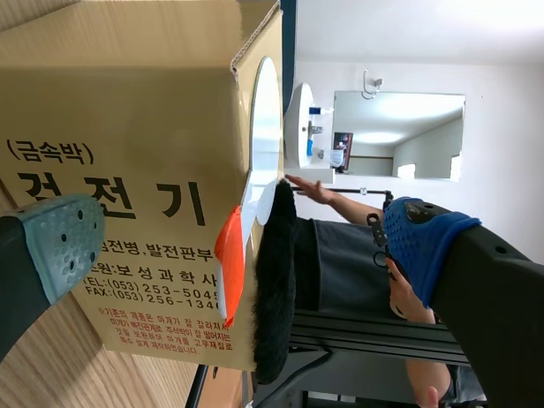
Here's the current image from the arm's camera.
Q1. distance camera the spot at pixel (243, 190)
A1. Close to 114 mm.

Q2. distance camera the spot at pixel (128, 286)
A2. Close to 161 mm.

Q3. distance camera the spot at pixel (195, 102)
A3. Close to 98 mm.

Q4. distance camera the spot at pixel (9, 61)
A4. Close to 101 mm.

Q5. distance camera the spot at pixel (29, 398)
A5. Close to 163 mm.

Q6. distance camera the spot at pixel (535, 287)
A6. Close to 62 mm.

